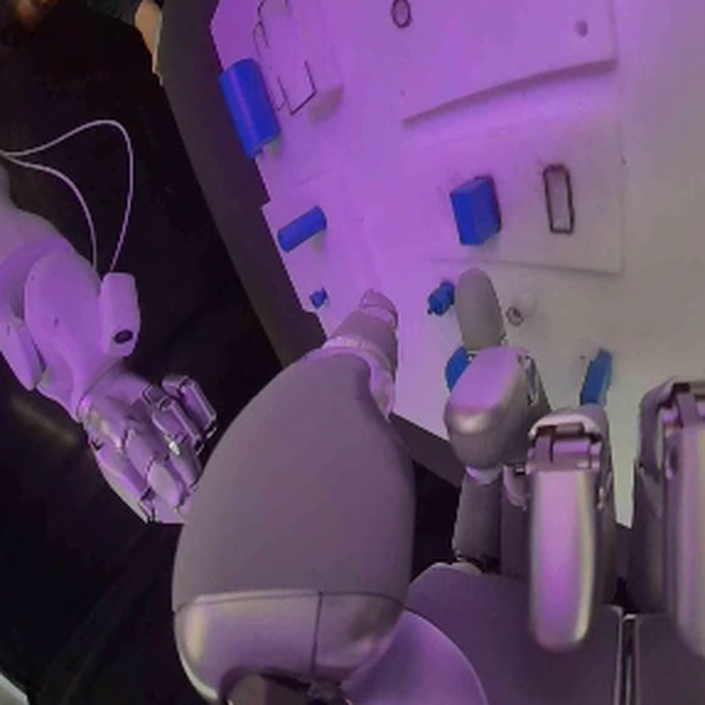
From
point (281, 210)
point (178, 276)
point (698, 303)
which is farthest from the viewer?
point (178, 276)

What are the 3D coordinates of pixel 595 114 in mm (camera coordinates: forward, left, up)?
(90, -84, 74)

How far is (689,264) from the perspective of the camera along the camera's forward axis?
83 mm

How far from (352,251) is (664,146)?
21.1 cm

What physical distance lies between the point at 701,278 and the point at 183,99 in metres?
0.62

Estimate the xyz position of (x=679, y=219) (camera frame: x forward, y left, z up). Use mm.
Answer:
(81, -118, 44)

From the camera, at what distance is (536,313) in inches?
6.25

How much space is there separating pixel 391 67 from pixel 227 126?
288 mm

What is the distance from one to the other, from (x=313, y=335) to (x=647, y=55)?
411 mm

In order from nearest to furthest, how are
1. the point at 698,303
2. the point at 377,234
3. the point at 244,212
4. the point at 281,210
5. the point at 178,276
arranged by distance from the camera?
the point at 698,303 → the point at 377,234 → the point at 281,210 → the point at 244,212 → the point at 178,276

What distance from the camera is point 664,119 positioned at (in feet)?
0.23

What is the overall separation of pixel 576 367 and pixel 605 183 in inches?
3.40

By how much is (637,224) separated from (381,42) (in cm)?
14.0

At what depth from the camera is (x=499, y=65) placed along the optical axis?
0.349 feet

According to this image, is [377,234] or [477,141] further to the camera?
[377,234]

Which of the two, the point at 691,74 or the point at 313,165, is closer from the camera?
the point at 691,74

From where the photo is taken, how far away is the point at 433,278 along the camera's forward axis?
0.695 feet

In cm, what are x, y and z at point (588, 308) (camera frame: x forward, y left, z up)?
(13.1, -11.0, 1.9)

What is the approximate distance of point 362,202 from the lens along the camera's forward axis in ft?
0.75

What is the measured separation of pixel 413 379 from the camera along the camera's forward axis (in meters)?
0.30

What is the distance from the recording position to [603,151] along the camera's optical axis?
0.09 m

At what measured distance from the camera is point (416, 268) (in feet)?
0.72

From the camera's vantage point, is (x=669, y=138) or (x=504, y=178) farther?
(x=504, y=178)
